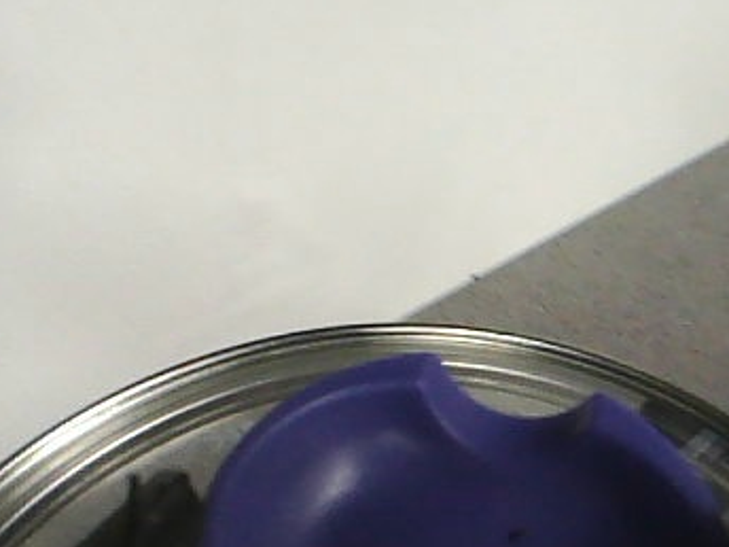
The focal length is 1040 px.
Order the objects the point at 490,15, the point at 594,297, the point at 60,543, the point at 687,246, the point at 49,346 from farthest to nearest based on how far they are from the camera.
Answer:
the point at 687,246 → the point at 594,297 → the point at 490,15 → the point at 49,346 → the point at 60,543

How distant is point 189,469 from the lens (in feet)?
0.653

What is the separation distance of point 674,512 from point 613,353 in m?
0.390

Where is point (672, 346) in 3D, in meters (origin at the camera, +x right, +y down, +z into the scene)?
(0.154, 0.037, 0.510)

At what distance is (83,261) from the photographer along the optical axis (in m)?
0.394

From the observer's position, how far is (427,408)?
0.139 meters

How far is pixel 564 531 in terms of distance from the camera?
12.9 cm

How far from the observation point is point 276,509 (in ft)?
0.413

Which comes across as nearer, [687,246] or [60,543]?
[60,543]

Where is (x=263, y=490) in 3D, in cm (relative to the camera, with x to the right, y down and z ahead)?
(-1.2, 2.6, 12.6)

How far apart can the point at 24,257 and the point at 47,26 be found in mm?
80

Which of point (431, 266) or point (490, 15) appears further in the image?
point (431, 266)

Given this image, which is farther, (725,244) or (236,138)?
(725,244)

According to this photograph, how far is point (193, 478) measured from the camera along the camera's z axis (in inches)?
7.80

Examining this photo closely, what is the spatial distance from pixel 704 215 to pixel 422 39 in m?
0.236

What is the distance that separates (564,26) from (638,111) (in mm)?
107

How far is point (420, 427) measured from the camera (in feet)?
0.454

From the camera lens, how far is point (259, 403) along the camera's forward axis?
21.0 cm

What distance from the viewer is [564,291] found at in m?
0.543

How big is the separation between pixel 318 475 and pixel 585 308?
41.7 centimetres

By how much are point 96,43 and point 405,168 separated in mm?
172

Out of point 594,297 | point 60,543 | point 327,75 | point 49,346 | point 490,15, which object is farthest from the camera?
point 594,297

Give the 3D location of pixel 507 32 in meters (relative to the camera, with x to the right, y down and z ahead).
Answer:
(0.069, -0.117, 0.500)
